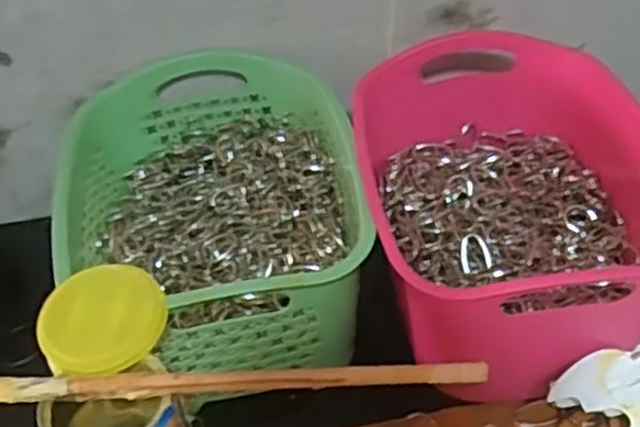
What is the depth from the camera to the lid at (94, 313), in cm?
39.4
